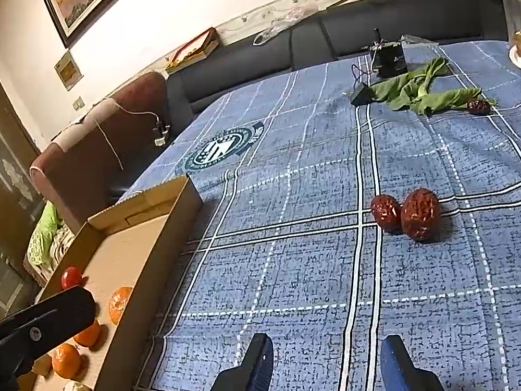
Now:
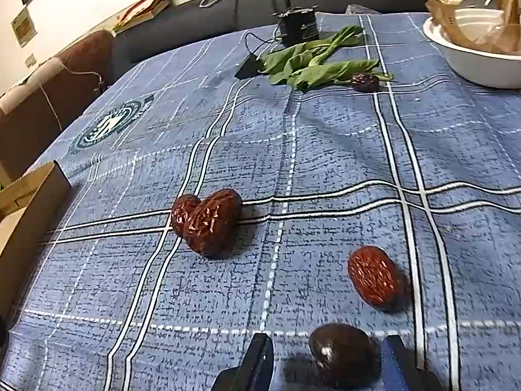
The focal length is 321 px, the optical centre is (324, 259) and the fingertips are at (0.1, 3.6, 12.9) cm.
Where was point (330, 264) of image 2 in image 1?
[520, 238]
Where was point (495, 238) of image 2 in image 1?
out of view
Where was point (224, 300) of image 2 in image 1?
[451, 271]
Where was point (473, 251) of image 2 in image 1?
out of view
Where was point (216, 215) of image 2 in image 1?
[432, 205]
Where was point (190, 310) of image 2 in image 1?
[422, 283]
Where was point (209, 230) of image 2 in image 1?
[431, 216]
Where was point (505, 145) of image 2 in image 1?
out of view
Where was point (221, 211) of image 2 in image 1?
[433, 203]
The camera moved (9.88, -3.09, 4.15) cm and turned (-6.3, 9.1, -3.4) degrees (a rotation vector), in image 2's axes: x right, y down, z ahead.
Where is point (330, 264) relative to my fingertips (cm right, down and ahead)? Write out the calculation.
Match in image 1: (520, 238)
Lens distortion: too large to triangulate
Estimated depth ≈ 16.0 cm
Right of the camera = (x - centre x) × depth / focal length = (330 - 324) × 16.0 / 321 = 0.3 cm
Down from the camera = (y - centre y) × depth / focal length = (264 - 259) × 16.0 / 321 = 0.2 cm
Offset = (right, down, depth) - fingertips = (0.3, 0.2, 16.0) - (0.1, 3.6, 12.9) = (0.2, -3.4, 3.1) cm
Between the fingers? no
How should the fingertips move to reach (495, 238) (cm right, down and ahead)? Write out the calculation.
Match in image 1: out of view, so can't triangulate
Estimated depth ≈ 15.2 cm
Right of the camera ≈ 9.0 cm
Down from the camera ≈ -1.1 cm
Offset = (right, down, depth) - fingertips = (9.0, -1.1, 15.2) - (0.1, 3.6, 12.9) = (8.9, -4.7, 2.3) cm
Between the fingers? no
